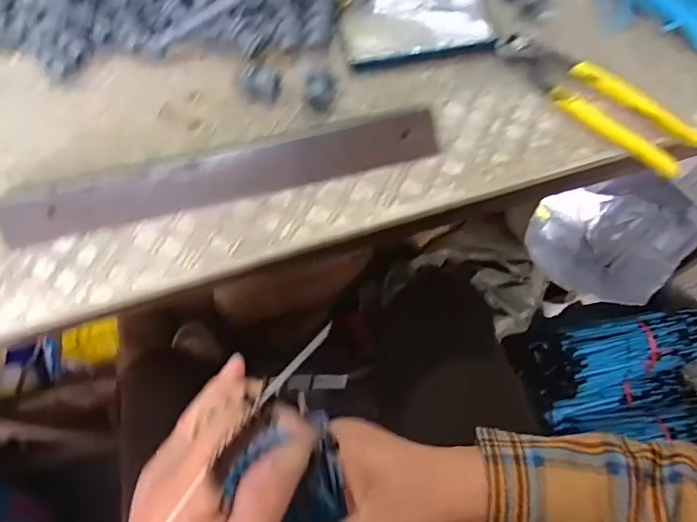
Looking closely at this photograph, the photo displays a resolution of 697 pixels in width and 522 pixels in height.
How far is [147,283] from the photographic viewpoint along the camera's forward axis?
34.2 centimetres

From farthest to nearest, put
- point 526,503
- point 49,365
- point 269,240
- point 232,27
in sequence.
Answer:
point 49,365 > point 232,27 > point 269,240 > point 526,503

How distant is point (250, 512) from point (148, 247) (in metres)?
0.213

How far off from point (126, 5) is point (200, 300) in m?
0.651

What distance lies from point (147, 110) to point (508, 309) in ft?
2.416

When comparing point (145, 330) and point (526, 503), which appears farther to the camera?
point (145, 330)

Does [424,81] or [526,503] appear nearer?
[526,503]

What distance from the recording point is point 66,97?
406 mm

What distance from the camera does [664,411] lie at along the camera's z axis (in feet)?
3.082

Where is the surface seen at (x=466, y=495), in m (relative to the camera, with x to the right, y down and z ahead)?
(0.064, 0.126, 0.273)

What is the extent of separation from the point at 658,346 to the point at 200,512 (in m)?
0.931

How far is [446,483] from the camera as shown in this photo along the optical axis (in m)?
0.276

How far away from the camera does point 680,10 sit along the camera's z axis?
40.5 centimetres

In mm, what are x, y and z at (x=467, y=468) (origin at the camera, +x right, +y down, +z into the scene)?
(67, 116, 286)

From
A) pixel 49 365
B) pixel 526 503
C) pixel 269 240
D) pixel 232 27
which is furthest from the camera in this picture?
pixel 49 365

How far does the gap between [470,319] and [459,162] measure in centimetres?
21.3

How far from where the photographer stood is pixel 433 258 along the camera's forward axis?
98.2 cm

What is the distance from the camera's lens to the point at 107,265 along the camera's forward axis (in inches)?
13.71

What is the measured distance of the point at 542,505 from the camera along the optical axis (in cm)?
27.4

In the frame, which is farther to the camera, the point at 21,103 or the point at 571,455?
the point at 21,103

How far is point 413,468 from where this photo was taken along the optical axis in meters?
0.278

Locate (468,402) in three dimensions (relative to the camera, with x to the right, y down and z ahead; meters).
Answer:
(0.125, 0.147, 0.525)

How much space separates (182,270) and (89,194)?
0.090m
